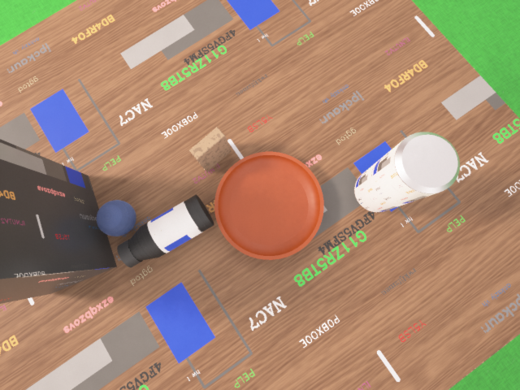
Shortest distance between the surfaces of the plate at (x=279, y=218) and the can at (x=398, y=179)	41 mm
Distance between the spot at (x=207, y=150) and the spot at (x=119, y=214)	123 mm
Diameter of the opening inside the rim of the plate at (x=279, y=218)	122 mm
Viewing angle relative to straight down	10 degrees
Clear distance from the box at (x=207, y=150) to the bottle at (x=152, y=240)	34 mm
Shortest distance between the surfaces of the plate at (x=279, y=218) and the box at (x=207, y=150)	20 mm
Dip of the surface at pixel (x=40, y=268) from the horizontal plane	90 degrees
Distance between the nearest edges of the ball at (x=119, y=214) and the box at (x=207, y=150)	95 mm
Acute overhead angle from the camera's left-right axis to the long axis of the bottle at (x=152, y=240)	30 degrees
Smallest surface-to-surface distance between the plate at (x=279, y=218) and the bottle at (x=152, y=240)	4 mm
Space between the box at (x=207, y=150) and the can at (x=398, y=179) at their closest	161 mm
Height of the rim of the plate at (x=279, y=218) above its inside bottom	14 mm
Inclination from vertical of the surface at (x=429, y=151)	90 degrees
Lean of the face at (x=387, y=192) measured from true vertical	0 degrees
